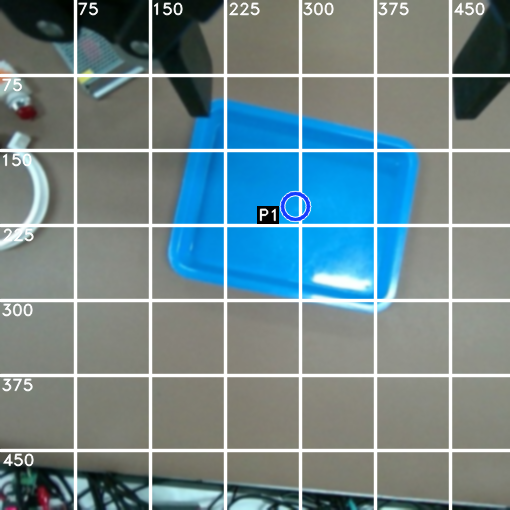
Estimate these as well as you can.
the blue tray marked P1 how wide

Roughly 13.1 in

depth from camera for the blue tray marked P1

Roughly 24.7 in

